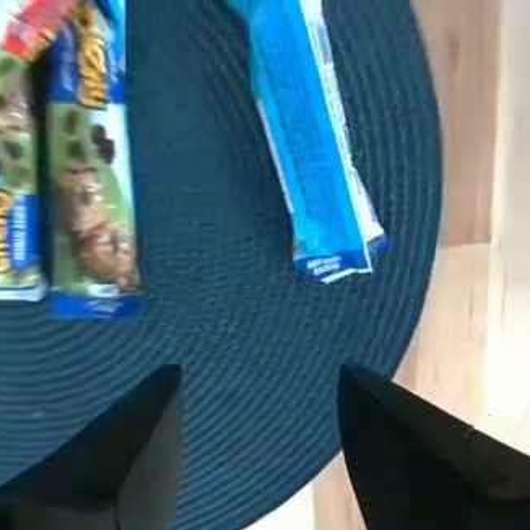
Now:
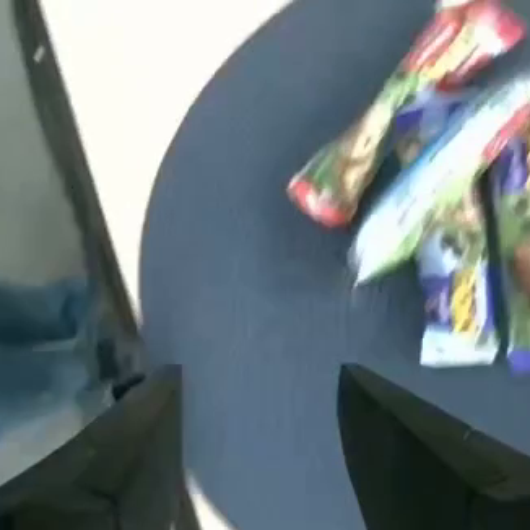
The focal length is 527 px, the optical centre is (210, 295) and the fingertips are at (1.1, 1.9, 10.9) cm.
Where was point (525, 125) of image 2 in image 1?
[75, 16]
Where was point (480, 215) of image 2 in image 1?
[29, 120]
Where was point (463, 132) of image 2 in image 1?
out of view
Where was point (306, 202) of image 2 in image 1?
out of view
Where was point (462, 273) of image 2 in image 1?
out of view
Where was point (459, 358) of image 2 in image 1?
out of view
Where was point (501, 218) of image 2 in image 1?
[52, 130]
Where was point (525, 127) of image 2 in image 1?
[76, 18]
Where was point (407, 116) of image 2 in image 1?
out of view
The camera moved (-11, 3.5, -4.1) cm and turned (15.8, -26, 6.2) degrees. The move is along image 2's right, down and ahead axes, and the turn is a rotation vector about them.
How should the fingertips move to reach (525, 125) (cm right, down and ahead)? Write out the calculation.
Same point in image 1: (75, 16)
Lens distortion: small
Corrected for the turn = (75, 16) rotated by (-15.8, 26, -6.2) degrees = (302, 189)
Parallax in x = 302 - 525 = -223 px
Pixels from centre = 302 - 210 = 92 px
Depth = (focal length * move right - pixels from centre * move ahead) / parallax = (527 * (-11) - 92 * (-4.1)) / (-223) = (-5797 - (-377.2)) / (-223) = -5419.8 / (-223) = 24.3 cm
Right of the camera ~ 14.7 cm
Down from the camera ~ -7.9 cm
Offset = (right, down, depth) - fingertips = (14.7, -7.9, 24.3) - (1.1, 1.9, 10.9) = (13.6, -9.8, 13.4) cm
Would the fingertips close on that exact spot? no
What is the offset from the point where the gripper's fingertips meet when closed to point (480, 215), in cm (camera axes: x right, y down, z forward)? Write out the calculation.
Same point in image 1: (29, 120)
Lens distortion: small
Corrected for the turn = (29, 120) rotated by (-15.8, 26, -6.2) degrees = (270, 284)
Parallax in x = 270 - 480 = -210 px
Pixels from centre = 270 - 210 = 60 px
Depth = (focal length * move right - pixels from centre * move ahead) / parallax = (527 * (-11) - 60 * (-4.1)) / (-210) = (-5797 - (-246)) / (-210) = -5551 / (-210) = 26.4 cm
Right of the camera = (x - centre x) * depth / focal length = (480 - 210) * 26.4 / 527 = 13.5 cm
Down from the camera = (y - centre y) * depth / focal length = (215 - 295) * 26.4 / 527 = -4.0 cm
Offset = (right, down, depth) - fingertips = (13.5, -4.0, 26.4) - (1.1, 1.9, 10.9) = (12.4, -5.9, 15.5) cm
Would the fingertips close on that exact spot? no
